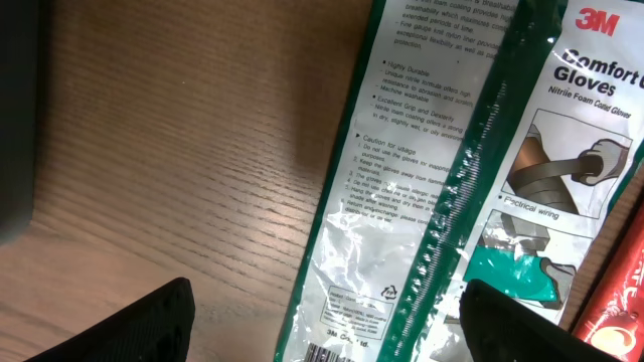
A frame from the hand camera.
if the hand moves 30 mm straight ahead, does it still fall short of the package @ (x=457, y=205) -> Yes.
